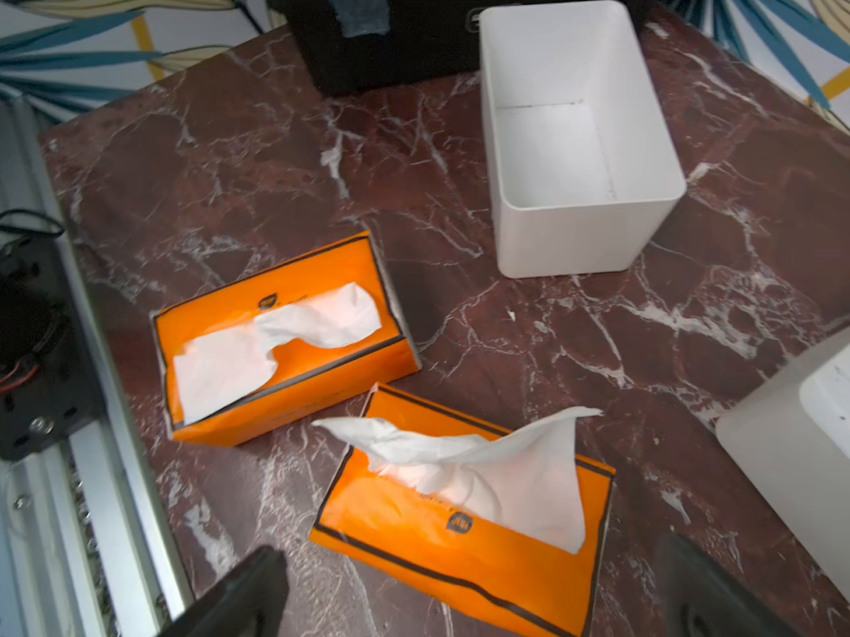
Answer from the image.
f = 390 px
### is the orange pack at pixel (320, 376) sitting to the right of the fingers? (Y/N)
N

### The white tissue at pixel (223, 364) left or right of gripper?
left

